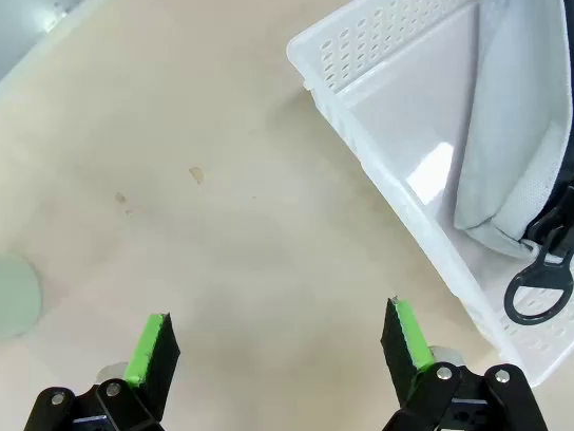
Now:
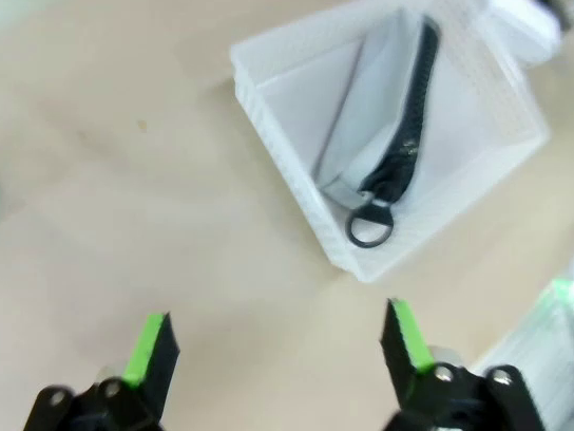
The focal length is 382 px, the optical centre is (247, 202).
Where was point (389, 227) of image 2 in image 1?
[567, 291]
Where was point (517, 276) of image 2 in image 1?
out of view
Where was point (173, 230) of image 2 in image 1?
[256, 316]
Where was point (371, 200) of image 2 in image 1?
[544, 255]
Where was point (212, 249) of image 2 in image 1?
[313, 337]
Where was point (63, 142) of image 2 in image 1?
[101, 209]
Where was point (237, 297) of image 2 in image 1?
[351, 396]
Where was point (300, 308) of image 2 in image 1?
hidden
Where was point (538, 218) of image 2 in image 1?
out of view
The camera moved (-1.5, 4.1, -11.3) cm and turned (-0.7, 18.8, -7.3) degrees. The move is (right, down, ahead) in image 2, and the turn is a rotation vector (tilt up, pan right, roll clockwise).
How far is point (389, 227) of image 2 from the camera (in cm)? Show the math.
In image 1: (567, 291)
Lens distortion: too large to triangulate
Depth by eye ≈ 30.7 cm
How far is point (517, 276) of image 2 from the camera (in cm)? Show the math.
In image 1: out of view, so can't triangulate
Depth by eye ≈ 40.8 cm
